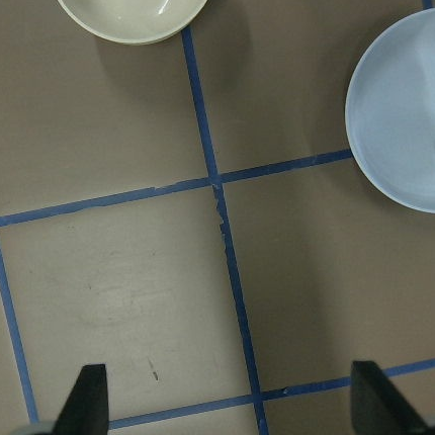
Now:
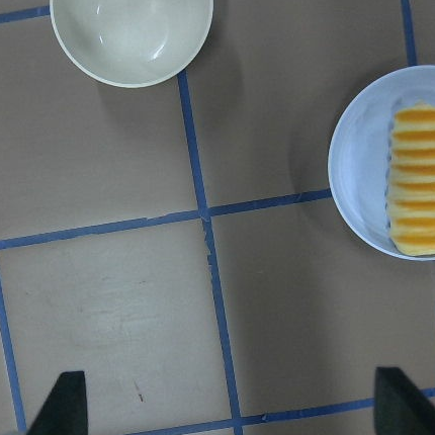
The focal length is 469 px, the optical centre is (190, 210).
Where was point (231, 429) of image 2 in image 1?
[251, 405]
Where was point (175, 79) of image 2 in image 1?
[180, 38]
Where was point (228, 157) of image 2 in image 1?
[238, 119]
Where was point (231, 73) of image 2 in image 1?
[238, 29]
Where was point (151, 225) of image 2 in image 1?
[159, 194]
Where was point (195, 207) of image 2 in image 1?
[206, 174]
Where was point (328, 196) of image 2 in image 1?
[346, 157]
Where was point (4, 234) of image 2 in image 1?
[4, 210]
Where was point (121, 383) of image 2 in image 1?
[135, 362]
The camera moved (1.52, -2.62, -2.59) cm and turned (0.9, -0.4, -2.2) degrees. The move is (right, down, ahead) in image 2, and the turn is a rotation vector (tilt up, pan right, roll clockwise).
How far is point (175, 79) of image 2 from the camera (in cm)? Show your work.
Same point in image 1: (180, 38)
Lens distortion: small
With the camera's turn undone = (180, 38) rotated by (-0.9, 0.4, 2.2) degrees = (190, 46)
Disparity in y = 46 - 79 = -33 px
Pixels from centre = 46 - 210 = -164 px
Depth = (focal length * move down - pixels from centre * move ahead) / disparity = (469 * (-2.62) - (-164) * (-2.59)) / (-33) = (-1228.78 - 424.76) / (-33) = -1653.54 / (-33) = 50.1 cm
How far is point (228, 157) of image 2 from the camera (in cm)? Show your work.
Same point in image 1: (238, 119)
Lens distortion: small
With the camera's turn undone = (238, 119) rotated by (-0.9, 0.4, 2.2) degrees = (244, 129)
Disparity in y = 129 - 157 = -28 px
Pixels from centre = 129 - 210 = -81 px
Depth = (focal length * move down - pixels from centre * move ahead) / disparity = (469 * (-2.62) - (-81) * (-2.59)) / (-28) = (-1228.78 - 209.79) / (-28) = -1438.57 / (-28) = 51.4 cm
